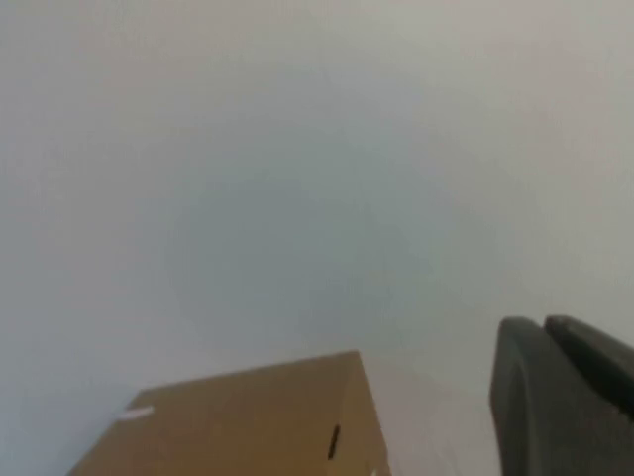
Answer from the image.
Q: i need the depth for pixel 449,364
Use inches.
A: 25.1 inches.
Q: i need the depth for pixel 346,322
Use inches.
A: 25.3 inches.
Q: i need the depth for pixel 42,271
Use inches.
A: 27.0 inches.
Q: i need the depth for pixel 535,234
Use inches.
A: 22.7 inches.
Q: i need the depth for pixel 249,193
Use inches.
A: 24.2 inches.
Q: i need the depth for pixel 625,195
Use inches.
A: 21.7 inches.
